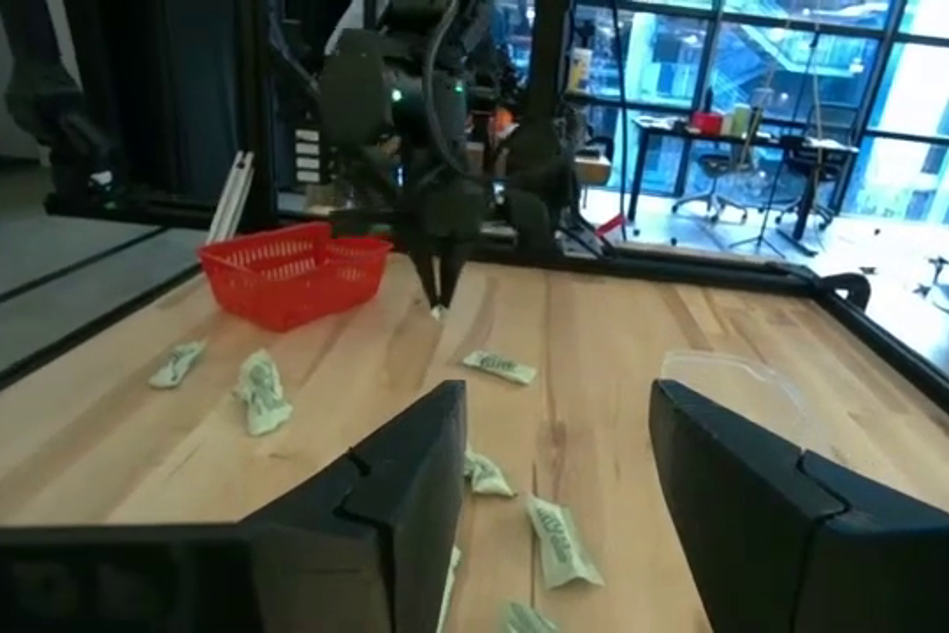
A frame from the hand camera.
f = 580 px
Give the along-axis distance from the fingertip plane to the red basket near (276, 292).
A) 17 cm B) 36 cm
B)
Which way, and how far, should the hand shift sideways to be centered on the red basket?
A) left by 21 cm B) right by 21 cm
A)
